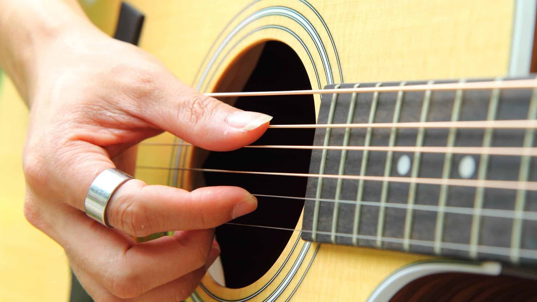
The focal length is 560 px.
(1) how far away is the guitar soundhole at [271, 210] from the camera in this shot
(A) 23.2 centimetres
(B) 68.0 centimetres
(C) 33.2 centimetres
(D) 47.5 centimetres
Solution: (A)
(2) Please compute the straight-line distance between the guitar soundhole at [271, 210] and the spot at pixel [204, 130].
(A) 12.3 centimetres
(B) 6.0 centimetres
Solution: (B)
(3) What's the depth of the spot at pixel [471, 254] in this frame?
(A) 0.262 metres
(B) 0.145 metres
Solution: (B)
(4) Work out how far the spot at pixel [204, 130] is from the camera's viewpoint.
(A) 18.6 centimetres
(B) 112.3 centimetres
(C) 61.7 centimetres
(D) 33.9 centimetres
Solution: (A)
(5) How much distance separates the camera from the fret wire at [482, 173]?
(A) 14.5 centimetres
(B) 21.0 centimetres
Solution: (A)
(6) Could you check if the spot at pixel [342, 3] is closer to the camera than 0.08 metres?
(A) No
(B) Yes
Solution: (A)
